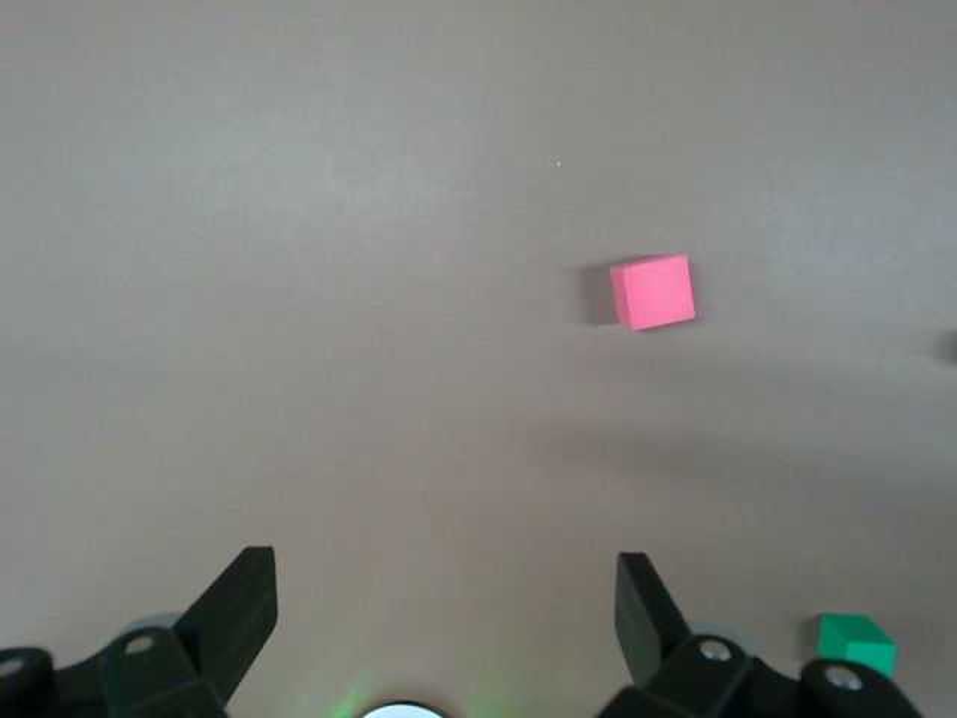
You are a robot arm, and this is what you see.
Which side edge of the frame is the pink cube @ (x=652, y=287) farthest from: left or right?
left
Poking the green cube @ (x=848, y=636) so it drifts away from the pink cube @ (x=652, y=287): right or left side, as the camera sees it?
left
